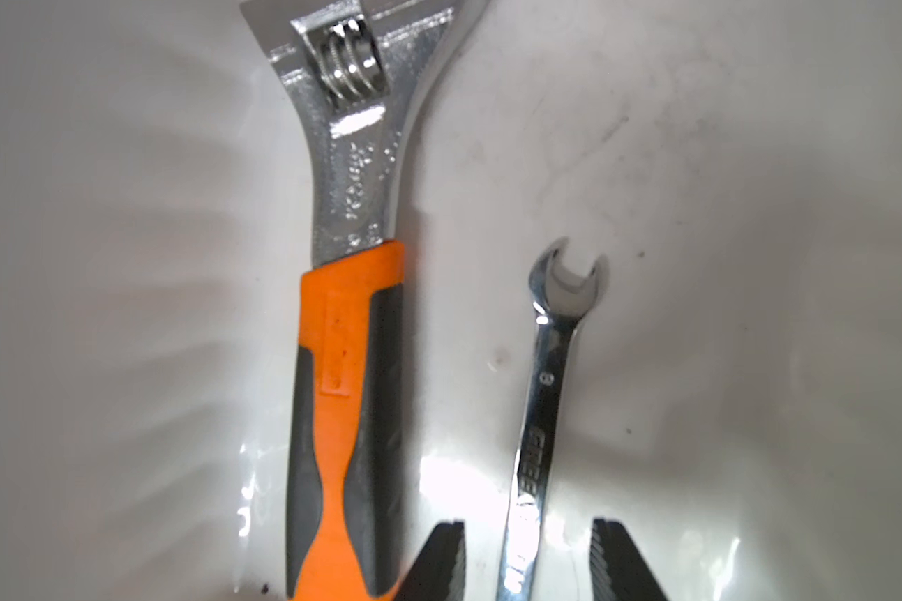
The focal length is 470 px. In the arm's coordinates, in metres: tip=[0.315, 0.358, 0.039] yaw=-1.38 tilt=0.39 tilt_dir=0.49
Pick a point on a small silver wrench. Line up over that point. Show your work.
Small silver wrench: at (541, 414)
Spot straight below the gripper: (534, 488)
Offset right in the image ≈ 0.001 m
Offset up in the image ≈ 0.018 m
Image right, in the arm's axes = (cos(yaw), sin(yaw)) = (cos(-1.38), sin(-1.38)) = (0.190, -0.982)
Image up, in the arm's axes = (-sin(yaw), cos(yaw)) = (0.982, 0.190)
Move = offset right × image right + offset up × image up = 0.001 × (0.190, -0.982) + 0.018 × (0.982, 0.190) = (0.018, 0.002) m
New position = tip + move = (0.315, 0.358) + (0.018, 0.002) = (0.333, 0.360) m
Length of the move = √(0.018² + 0.002²) = 0.018 m
Lined up before the move (within 0.02 m)? 0.018 < 0.02, so yes
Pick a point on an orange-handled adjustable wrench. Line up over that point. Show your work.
Orange-handled adjustable wrench: at (352, 211)
Spot straight below the gripper: (534, 488)
Offset right in the image ≈ -0.042 m
Offset up in the image ≈ 0.063 m
Image right, in the arm's axes = (cos(yaw), sin(yaw)) = (cos(-1.38), sin(-1.38)) = (0.190, -0.982)
Image up, in the arm's axes = (-sin(yaw), cos(yaw)) = (0.982, 0.190)
Move = offset right × image right + offset up × image up = -0.042 × (0.190, -0.982) + 0.063 × (0.982, 0.190) = (0.054, 0.053) m
New position = tip + move = (0.315, 0.358) + (0.054, 0.053) = (0.369, 0.411) m
Length of the move = √(0.054² + 0.053²) = 0.076 m
Lined up before the move (within 0.02 m)? 0.076 ≥ 0.02, so no
